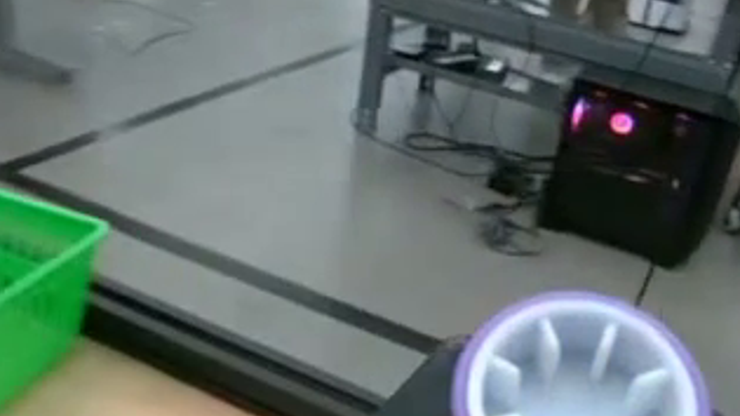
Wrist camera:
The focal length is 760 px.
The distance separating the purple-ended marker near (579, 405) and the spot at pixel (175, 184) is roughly 2.25 m.
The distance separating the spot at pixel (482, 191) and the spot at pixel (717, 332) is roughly 0.87 m.
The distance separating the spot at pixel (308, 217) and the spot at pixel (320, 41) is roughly 1.74 m.
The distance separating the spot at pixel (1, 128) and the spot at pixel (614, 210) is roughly 1.89 m.
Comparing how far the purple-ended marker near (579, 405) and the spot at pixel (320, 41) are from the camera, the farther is the spot at pixel (320, 41).
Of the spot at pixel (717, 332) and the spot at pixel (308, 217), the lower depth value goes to the spot at pixel (717, 332).
